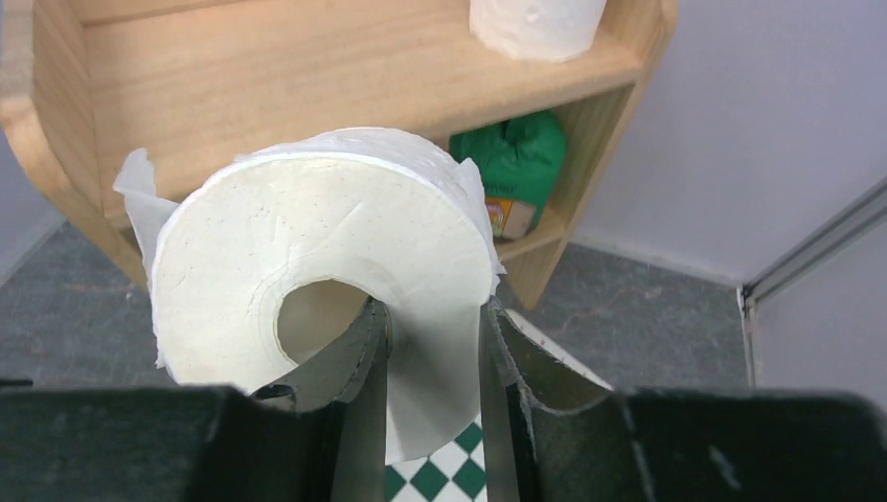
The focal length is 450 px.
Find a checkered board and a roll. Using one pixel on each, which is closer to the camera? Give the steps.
Checkered board: at (441, 478), depth ~ 56.2 cm
Roll: at (340, 217), depth ~ 12.8 cm
Depths: 12.8 < 56.2
Closer: roll
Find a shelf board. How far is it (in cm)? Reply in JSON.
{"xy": [226, 78], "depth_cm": 30.1}
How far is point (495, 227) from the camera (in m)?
0.470
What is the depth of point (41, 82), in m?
0.223
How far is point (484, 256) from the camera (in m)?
0.135
